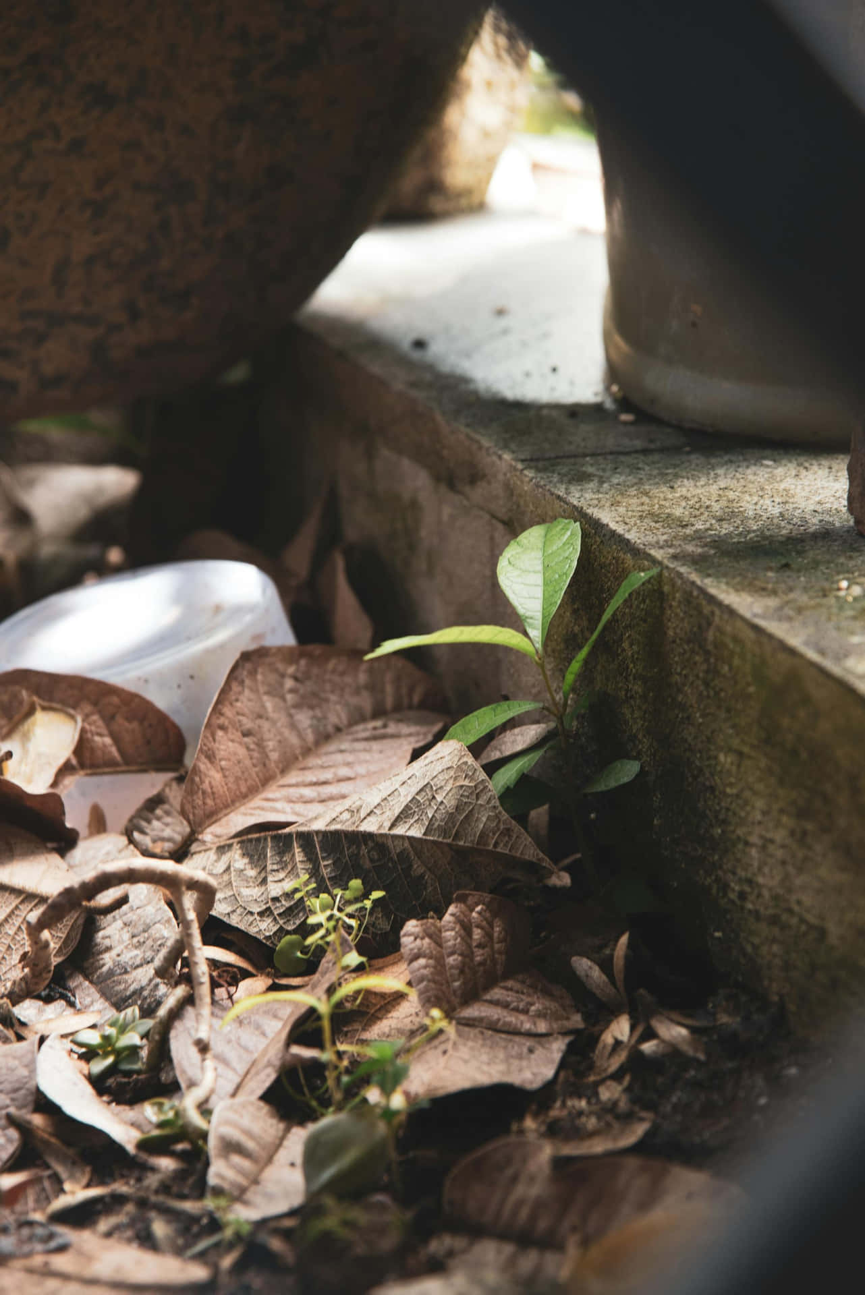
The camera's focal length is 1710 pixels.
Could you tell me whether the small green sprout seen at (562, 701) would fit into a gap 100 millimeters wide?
yes

